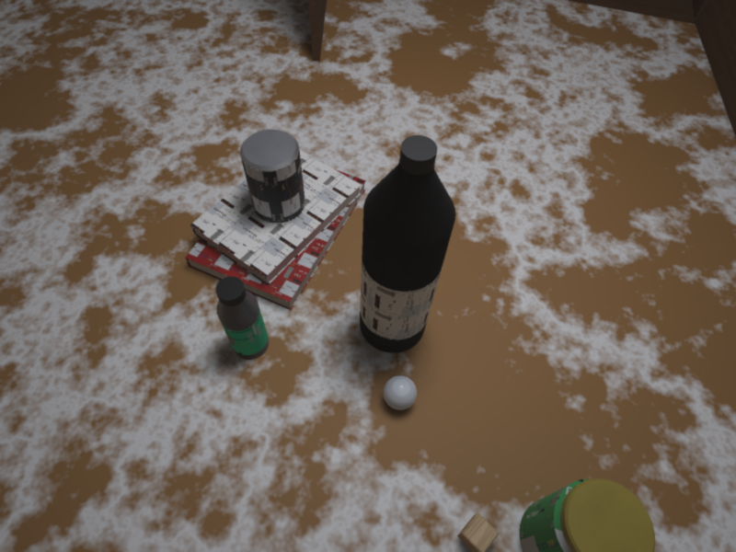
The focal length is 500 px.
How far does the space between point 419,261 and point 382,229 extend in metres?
0.050

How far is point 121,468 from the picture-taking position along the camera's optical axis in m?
0.562

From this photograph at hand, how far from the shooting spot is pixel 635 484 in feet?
1.867

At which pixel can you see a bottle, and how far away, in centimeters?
[404, 247], 45.4 centimeters

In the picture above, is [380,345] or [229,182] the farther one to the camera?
[229,182]

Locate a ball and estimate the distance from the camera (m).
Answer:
(399, 392), 0.579 m

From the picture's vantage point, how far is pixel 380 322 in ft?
1.923

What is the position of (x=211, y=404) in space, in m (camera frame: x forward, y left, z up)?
(0.604, 0.190, -0.155)

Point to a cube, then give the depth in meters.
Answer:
(477, 534), 0.512 meters

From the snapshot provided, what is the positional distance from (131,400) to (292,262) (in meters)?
0.263

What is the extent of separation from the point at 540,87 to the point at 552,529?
791 millimetres

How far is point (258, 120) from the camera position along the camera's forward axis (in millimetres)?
879

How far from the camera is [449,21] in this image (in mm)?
1065

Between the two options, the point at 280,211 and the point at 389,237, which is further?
the point at 280,211

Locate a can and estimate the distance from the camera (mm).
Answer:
(273, 175), 617 mm

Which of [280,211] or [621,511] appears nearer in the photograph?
[621,511]

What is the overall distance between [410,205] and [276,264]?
0.283 m

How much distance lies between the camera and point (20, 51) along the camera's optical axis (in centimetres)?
96.6

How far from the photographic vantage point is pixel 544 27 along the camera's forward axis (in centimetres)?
106.4

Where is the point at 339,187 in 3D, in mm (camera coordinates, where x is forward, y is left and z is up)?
(741, 42, 132)

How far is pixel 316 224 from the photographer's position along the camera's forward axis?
0.701 meters
